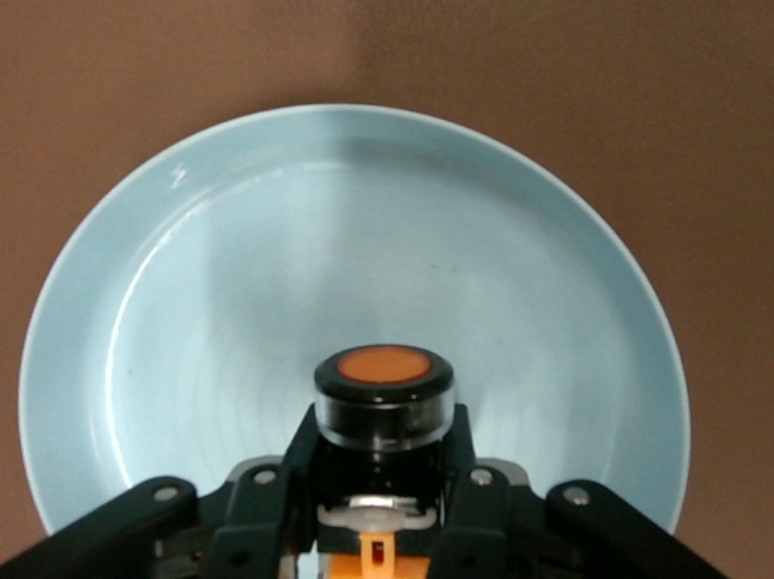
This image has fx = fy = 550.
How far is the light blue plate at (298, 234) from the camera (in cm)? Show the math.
True size ~ 17.1 cm
Edge pixels: (32, 318), (664, 317)
Size in pixels = sqrt((664 - 32)**2 + (318 - 317)**2) = 632 px
Depth = focal length * true size / size in pixels = 550 * 17.1 / 632 = 14.9 cm
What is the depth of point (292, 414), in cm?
16.4
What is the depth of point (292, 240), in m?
0.15
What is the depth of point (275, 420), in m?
0.17
